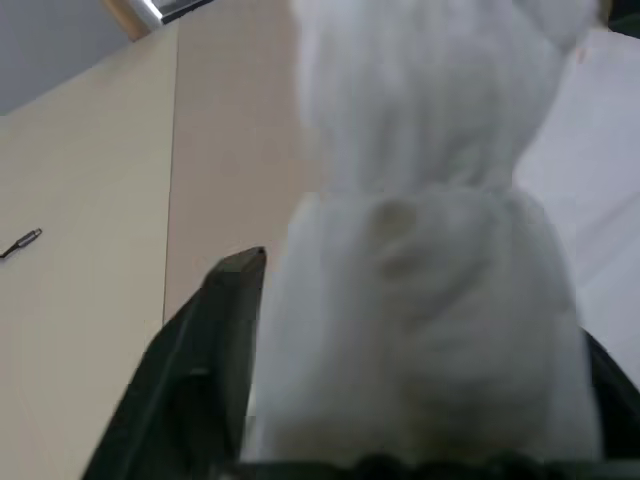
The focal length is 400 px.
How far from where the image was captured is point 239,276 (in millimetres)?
77

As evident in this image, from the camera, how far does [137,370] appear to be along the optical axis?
0.219 feet
